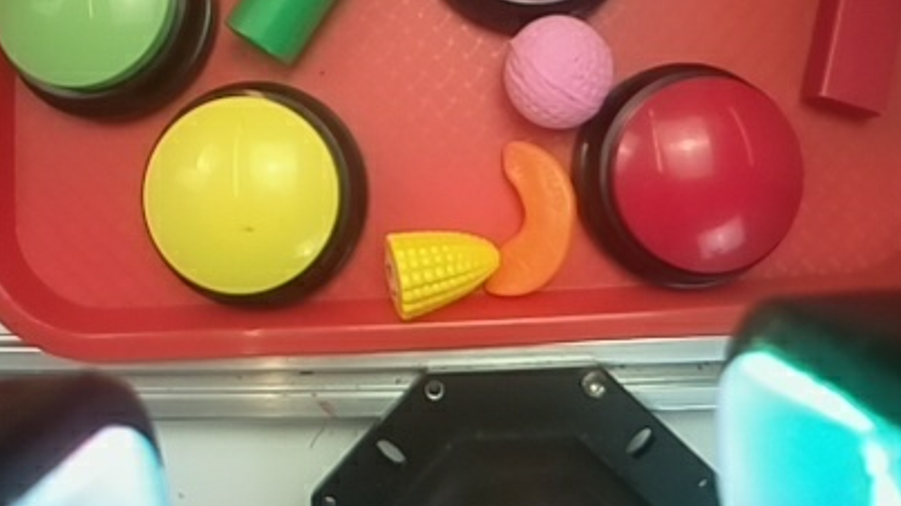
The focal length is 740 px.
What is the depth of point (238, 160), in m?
0.258
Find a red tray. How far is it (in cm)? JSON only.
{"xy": [14, 256], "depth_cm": 28.7}
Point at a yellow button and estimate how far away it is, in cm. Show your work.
Location: (244, 195)
Endpoints: (169, 266), (310, 125)
Size in pixels = √((310 − 169)² + (266 − 125)²) = 199 px
Real size ≈ 7.1 cm
Distance = focal length × real size ÷ size in pixels = 740 × 7.1 ÷ 199 = 26.4 cm
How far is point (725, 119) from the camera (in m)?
0.265
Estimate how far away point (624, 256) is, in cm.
28.4
